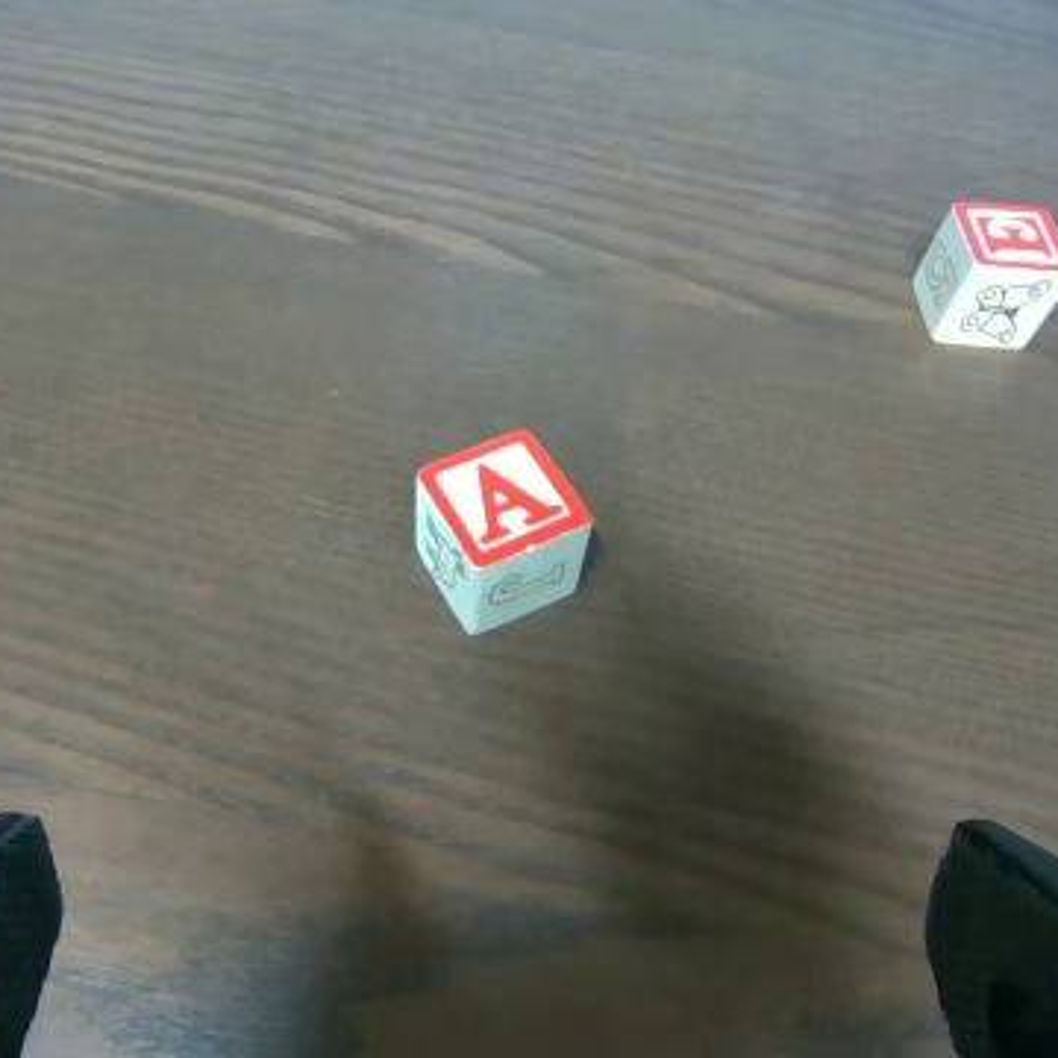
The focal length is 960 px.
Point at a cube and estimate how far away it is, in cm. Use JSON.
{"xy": [501, 515], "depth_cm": 20.7}
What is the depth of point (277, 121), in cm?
33.4
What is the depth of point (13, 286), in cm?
28.0
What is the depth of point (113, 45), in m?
0.356
